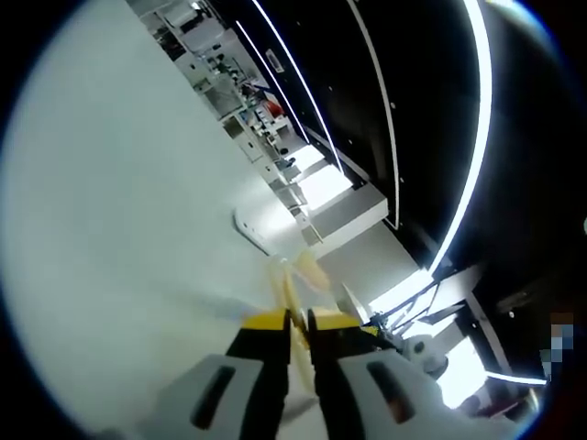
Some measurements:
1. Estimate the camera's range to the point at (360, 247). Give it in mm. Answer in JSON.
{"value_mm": 5585}
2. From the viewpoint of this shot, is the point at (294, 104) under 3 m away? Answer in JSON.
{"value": false}
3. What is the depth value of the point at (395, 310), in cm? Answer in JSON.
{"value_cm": 89.1}
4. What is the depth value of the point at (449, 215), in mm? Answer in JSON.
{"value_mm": 2561}
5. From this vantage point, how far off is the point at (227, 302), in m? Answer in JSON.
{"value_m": 0.198}
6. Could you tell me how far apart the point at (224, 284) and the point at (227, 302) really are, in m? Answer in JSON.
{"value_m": 0.024}
